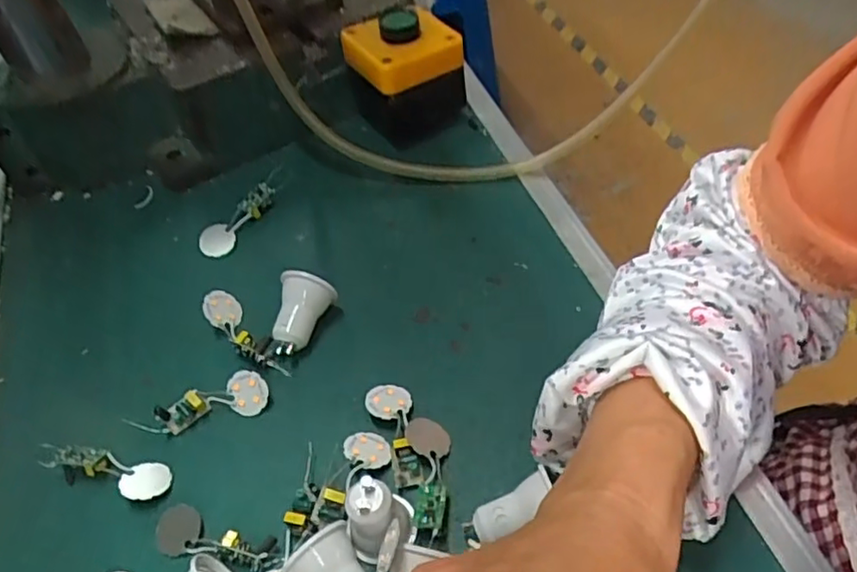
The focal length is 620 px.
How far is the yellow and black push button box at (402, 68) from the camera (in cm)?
47.3
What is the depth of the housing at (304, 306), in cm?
36.3
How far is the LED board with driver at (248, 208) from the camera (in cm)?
43.9
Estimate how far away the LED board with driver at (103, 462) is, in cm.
32.7
